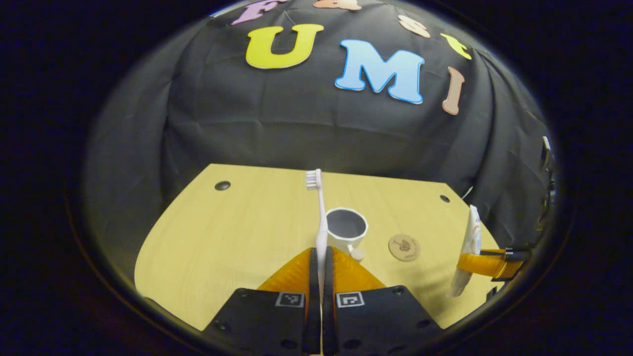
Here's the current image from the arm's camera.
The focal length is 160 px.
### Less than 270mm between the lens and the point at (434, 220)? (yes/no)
No

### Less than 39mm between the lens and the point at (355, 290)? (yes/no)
No

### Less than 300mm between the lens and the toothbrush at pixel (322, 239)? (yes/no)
Yes

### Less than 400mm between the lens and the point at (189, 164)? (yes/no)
No

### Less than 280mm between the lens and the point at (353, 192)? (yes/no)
No

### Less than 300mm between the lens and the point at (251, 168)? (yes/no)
No

